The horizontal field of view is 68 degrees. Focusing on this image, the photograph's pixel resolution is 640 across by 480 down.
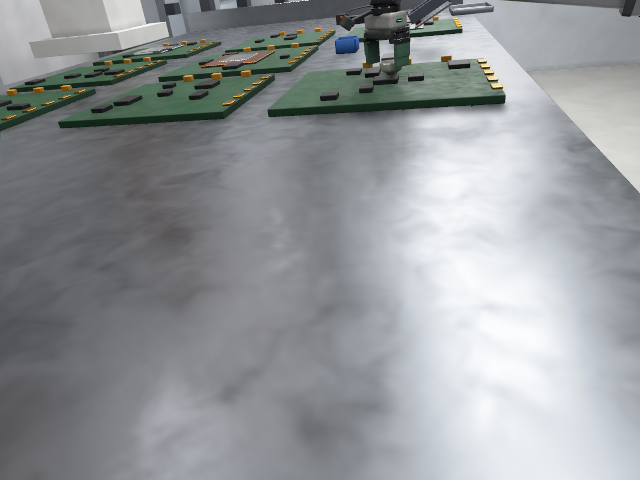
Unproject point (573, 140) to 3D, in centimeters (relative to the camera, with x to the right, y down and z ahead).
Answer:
(39.1, -15.4, 73.7)

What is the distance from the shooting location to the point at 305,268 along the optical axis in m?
0.49

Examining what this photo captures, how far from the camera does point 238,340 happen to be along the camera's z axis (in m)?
0.41

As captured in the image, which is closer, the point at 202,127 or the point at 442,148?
the point at 442,148

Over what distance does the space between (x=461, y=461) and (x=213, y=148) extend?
29.42 inches

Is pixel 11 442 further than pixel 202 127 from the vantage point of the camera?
No

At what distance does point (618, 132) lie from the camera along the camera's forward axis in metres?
3.18

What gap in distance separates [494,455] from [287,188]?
1.565ft

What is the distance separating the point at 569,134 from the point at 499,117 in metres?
0.15

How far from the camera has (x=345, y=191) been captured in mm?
658

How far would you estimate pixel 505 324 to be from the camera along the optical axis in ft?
1.27

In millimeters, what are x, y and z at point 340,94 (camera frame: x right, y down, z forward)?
(48, -339, 1114)

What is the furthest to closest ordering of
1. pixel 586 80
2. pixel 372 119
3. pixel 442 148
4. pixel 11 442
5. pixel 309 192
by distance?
pixel 586 80 → pixel 372 119 → pixel 442 148 → pixel 309 192 → pixel 11 442

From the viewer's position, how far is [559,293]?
414 millimetres

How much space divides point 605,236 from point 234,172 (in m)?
0.53

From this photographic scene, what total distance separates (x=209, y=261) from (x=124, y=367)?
16.4 cm

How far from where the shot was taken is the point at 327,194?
0.66 metres

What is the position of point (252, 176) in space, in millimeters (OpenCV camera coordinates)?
(-106, -100, 749)

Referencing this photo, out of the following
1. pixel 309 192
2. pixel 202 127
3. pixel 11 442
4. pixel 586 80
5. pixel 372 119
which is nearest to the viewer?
pixel 11 442

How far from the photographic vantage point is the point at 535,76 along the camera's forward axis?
15.964 ft

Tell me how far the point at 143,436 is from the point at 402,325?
0.21 metres

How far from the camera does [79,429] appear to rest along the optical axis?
0.34 metres

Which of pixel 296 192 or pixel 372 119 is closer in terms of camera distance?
pixel 296 192
